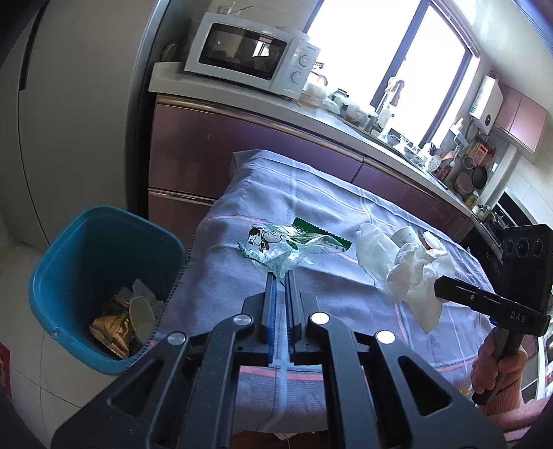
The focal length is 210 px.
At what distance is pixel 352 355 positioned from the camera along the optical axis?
57 millimetres

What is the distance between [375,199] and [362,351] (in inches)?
18.15

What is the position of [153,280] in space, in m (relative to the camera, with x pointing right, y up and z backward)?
(-0.216, -0.098, -0.313)

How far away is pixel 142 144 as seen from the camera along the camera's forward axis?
1.771ft

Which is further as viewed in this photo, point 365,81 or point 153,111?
point 365,81

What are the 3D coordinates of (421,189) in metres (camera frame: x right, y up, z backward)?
(0.725, 0.172, -0.894)

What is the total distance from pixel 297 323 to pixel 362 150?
74.7 centimetres

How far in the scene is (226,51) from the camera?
0.55 metres

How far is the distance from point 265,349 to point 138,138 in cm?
66.9

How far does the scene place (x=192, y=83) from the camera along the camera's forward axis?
452 mm

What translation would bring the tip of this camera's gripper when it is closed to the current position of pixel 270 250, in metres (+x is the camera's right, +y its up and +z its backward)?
(-0.005, 0.018, -0.002)

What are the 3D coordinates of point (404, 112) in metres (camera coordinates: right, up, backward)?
(0.999, 0.876, -1.303)

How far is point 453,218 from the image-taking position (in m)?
1.18

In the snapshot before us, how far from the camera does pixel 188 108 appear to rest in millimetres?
492

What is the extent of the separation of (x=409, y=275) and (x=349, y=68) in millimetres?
1393

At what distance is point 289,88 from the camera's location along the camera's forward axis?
2.258ft

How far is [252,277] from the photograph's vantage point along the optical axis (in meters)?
0.20

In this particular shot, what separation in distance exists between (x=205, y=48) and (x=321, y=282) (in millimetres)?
792

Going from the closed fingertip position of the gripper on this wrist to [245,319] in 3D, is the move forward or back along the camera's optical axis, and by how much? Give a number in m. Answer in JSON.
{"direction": "back", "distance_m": 0.052}

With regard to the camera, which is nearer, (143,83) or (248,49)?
(143,83)

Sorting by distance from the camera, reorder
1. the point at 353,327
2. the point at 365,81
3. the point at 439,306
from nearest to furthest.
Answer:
the point at 439,306
the point at 353,327
the point at 365,81

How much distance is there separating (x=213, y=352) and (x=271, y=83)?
2.622 feet

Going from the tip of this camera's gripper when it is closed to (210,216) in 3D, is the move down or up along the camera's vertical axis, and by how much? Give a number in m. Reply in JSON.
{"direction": "up", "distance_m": 0.044}

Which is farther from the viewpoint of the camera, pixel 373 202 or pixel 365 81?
pixel 365 81

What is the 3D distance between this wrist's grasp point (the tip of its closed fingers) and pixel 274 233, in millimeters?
33

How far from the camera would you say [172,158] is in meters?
0.59

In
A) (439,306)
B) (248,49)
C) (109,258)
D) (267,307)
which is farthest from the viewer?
(248,49)
